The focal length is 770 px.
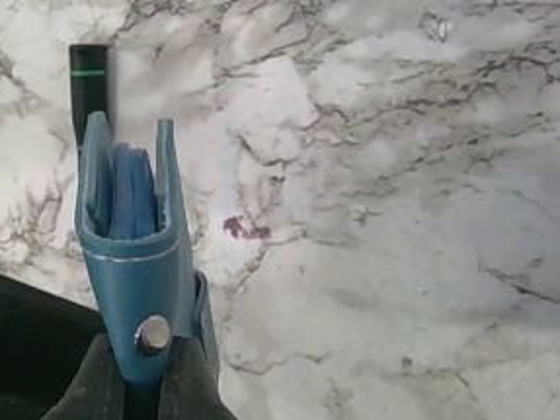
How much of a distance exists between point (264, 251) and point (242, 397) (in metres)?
0.067

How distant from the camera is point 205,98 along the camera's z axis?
1.070ft

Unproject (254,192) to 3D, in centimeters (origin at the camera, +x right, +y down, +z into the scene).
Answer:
(-1.1, -0.7, 31.4)

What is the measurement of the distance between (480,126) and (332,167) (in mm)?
58

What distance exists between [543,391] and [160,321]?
6.72 inches

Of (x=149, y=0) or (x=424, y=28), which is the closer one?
(x=424, y=28)

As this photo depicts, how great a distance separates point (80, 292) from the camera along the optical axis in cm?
39.6

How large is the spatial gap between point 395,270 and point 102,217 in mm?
174

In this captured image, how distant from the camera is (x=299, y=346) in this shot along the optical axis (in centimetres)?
30.9

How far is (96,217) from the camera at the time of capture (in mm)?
117

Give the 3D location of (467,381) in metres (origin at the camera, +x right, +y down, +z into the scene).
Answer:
(0.063, 0.058, 0.265)

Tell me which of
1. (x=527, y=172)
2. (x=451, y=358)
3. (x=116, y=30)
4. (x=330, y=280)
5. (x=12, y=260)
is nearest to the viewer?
(x=527, y=172)

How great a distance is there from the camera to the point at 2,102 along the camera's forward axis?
42.3 cm

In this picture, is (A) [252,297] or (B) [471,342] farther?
(A) [252,297]

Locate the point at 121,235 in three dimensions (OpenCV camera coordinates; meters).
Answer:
(-0.025, 0.004, 0.121)

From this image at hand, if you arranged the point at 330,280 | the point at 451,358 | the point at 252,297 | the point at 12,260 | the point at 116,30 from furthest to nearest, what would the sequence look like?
the point at 12,260 → the point at 116,30 → the point at 252,297 → the point at 330,280 → the point at 451,358

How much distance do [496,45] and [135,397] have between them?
7.04 inches

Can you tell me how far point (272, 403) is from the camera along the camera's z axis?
0.320 meters

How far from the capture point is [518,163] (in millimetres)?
248

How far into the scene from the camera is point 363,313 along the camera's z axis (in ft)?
0.944

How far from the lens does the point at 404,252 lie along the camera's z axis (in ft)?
0.901

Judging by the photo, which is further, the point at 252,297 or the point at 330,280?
the point at 252,297

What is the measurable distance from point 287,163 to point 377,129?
0.042 m
